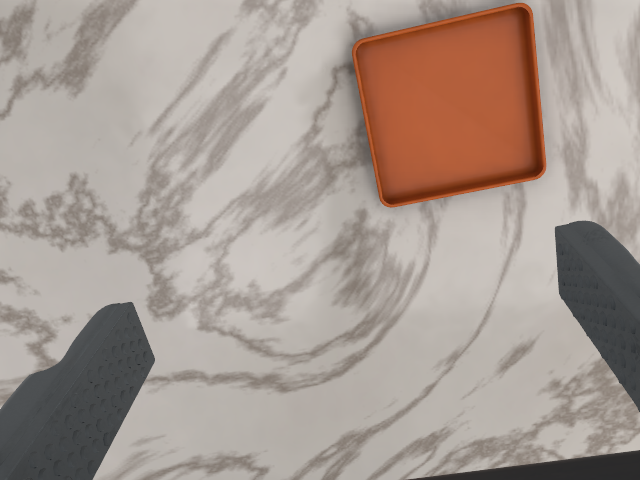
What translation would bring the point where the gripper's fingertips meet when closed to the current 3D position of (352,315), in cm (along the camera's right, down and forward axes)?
(2.3, 5.2, 35.7)

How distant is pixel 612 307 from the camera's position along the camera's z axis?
110mm

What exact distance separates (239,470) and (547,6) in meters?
0.497

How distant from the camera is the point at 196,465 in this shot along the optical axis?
0.574 meters

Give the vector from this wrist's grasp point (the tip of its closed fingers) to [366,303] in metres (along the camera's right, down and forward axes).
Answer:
(0.036, 0.041, 0.352)

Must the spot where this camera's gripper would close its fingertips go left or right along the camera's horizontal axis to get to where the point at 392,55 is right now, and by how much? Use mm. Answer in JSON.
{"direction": "right", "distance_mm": 49}

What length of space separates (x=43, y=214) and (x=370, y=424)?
353 mm

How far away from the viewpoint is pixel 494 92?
0.435 meters

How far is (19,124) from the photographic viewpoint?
46.3 centimetres

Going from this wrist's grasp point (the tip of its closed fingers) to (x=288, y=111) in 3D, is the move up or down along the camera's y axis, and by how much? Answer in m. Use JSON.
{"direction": "up", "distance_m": 0.117}

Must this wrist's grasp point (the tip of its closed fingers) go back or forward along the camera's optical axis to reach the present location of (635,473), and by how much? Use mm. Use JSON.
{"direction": "back", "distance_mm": 95}

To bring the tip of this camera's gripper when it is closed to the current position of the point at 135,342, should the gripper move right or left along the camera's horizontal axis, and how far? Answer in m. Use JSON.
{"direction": "left", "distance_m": 0.054}

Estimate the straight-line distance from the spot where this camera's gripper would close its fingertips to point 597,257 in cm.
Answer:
6.3

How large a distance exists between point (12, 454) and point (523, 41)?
421 millimetres

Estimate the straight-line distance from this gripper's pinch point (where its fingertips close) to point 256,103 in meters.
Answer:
0.326

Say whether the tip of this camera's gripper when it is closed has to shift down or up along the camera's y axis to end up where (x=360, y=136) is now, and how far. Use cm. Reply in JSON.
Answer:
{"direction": "up", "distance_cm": 9.8}

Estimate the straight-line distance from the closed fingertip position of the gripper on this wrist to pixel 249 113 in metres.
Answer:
0.327

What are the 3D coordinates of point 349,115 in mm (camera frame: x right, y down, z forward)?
(23, -98, 449)

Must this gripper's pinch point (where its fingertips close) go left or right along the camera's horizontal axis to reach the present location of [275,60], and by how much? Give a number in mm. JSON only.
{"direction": "left", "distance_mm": 40}

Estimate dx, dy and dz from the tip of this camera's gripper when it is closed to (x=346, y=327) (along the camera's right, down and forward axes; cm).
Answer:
(1.8, 6.3, 36.1)
